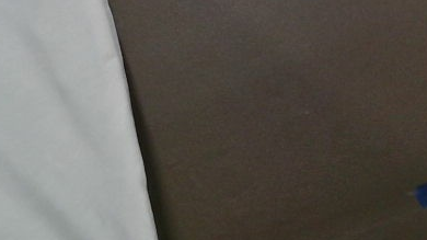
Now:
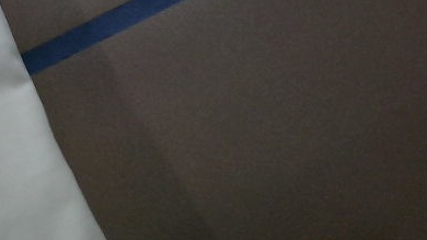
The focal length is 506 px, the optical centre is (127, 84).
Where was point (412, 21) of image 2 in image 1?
out of view
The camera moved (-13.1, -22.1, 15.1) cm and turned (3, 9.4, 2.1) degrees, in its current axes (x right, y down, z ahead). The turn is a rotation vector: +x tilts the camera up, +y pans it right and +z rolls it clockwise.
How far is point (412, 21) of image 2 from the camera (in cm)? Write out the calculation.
Same point in image 1: out of view, so can't triangulate
Depth by eye ≈ 18.8 cm
